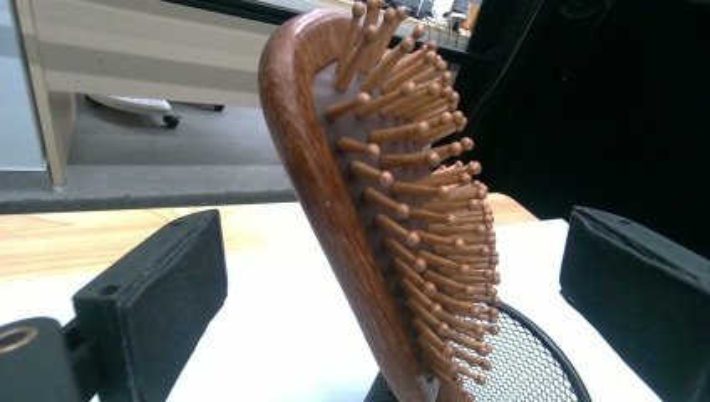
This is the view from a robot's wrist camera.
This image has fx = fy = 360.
Range to the point at (x=106, y=233)? (Unit: mm) Roughly is fine. Tell me briefly.
=> 301 mm.
what depth is the point at (x=555, y=374) at
(Unit: mm) Roughly is fine. Tell me briefly.
=> The depth is 165 mm.
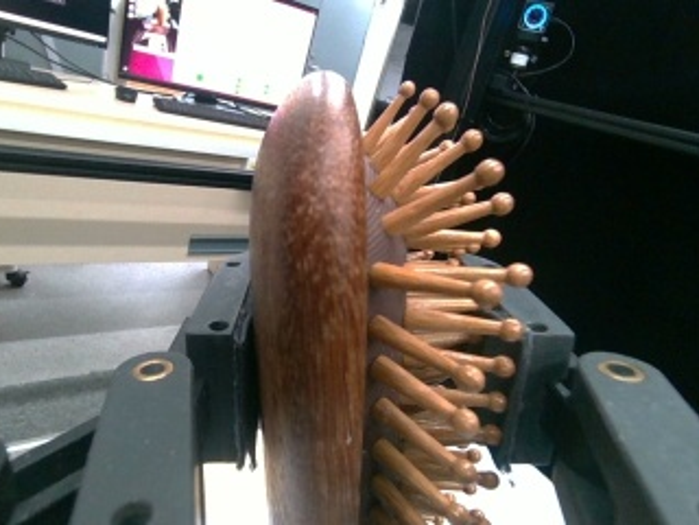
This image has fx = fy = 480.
Range to the point at (x=686, y=257)? (Unit: mm) Roughly is fine. Tell me briefly.
=> 1081 mm.
what depth is the point at (x=551, y=57) at
(Unit: mm) Roughly is fine. Tell me briefly.
=> The depth is 1298 mm.
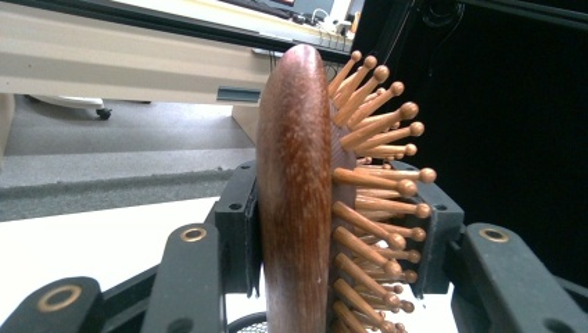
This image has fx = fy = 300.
Range to the point at (x=554, y=128)? (Unit: mm) Roughly is fine. Tell me briefly.
=> 946 mm.
what depth is the point at (x=92, y=83) at
(Unit: mm) Roughly is fine. Tell me briefly.
=> The depth is 1103 mm.
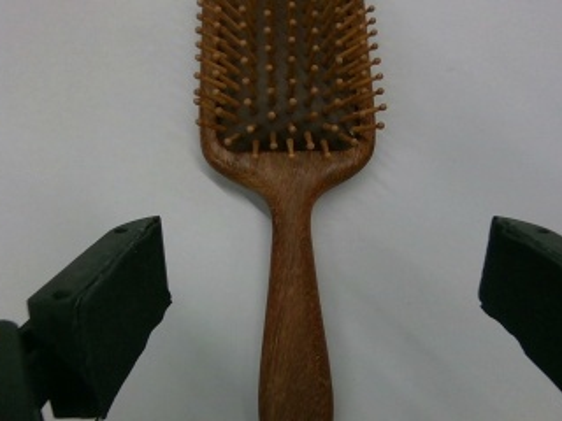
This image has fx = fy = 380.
Range to the point at (x=120, y=149)? (Unit: mm) Roughly is fine. Tell me briefly.
=> 186 mm.
what depth is the point at (x=132, y=388) at
(Unit: mm) Roughly is fine. Tell me briefly.
=> The depth is 163 mm.
